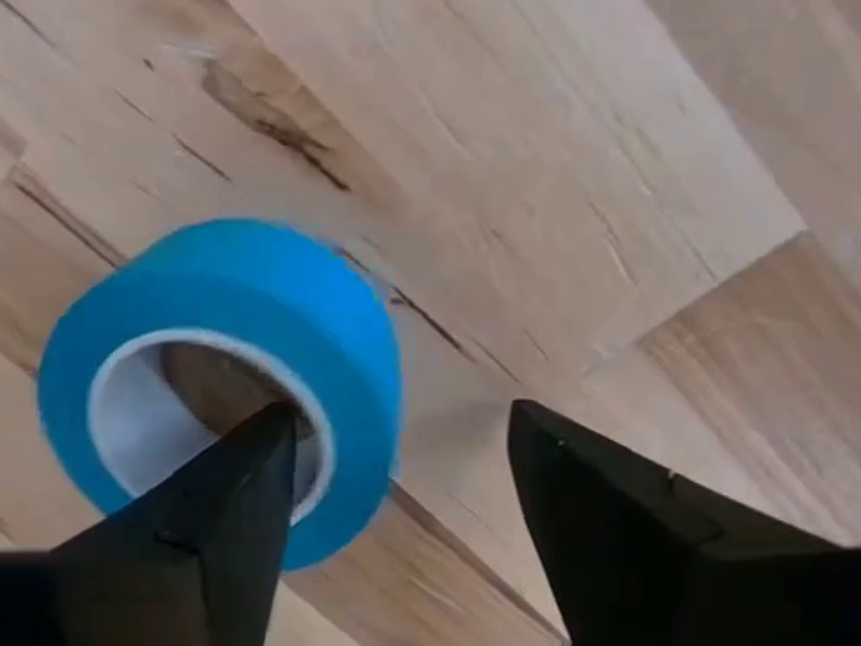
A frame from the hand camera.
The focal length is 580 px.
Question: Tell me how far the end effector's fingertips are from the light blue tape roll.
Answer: The gap is 4.3 cm.

